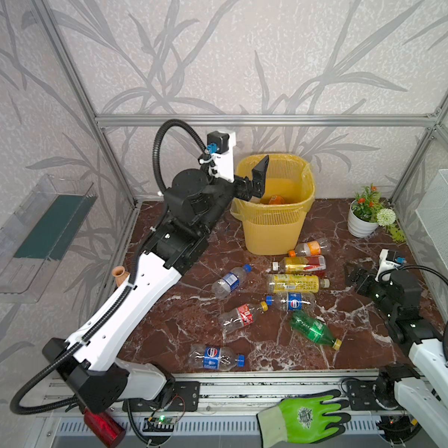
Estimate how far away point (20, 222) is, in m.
0.677
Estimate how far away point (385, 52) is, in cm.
82.1
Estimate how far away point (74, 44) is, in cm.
79.3
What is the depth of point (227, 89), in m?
0.904
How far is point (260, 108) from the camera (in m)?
0.951
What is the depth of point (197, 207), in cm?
44.6
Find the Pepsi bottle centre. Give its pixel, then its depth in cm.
(288, 301), 87.3 cm
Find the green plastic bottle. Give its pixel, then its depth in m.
(316, 329), 0.811 m
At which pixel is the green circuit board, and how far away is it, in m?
(165, 422), 0.716 m
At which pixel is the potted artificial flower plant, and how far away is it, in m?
(369, 210), 1.000 m
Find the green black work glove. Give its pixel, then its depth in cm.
(310, 419), 70.4 cm
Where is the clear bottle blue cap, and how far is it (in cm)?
(229, 282), 91.6 cm
